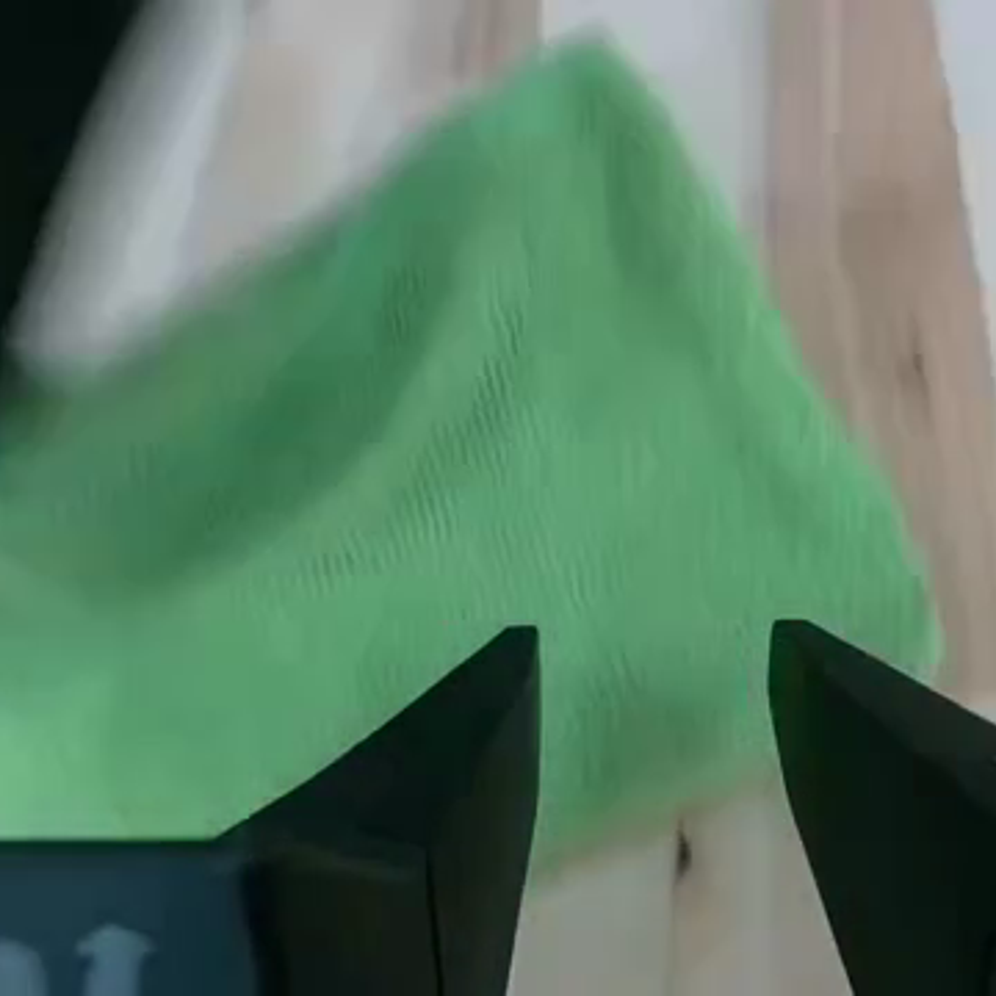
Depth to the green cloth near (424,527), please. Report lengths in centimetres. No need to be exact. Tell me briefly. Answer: Somewhere near 17 cm.
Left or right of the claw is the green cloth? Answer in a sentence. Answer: Pretty sure it's left.
